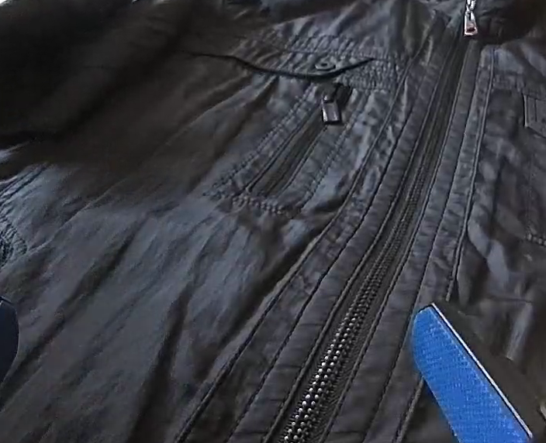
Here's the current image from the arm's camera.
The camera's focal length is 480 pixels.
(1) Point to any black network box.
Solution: Can't see any black network box
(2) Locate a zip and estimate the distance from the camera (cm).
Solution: (x=321, y=382), 13.8 centimetres
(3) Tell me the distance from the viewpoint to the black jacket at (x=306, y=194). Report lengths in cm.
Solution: 21.2 centimetres
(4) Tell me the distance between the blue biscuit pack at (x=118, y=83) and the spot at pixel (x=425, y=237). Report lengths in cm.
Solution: Blue biscuit pack not found
